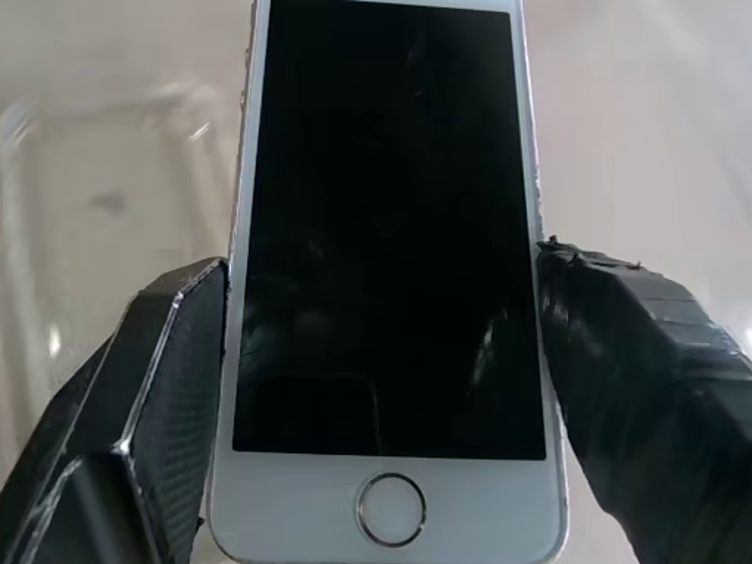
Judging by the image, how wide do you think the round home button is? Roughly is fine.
About 1 centimetre
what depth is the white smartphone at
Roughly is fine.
About 9 centimetres
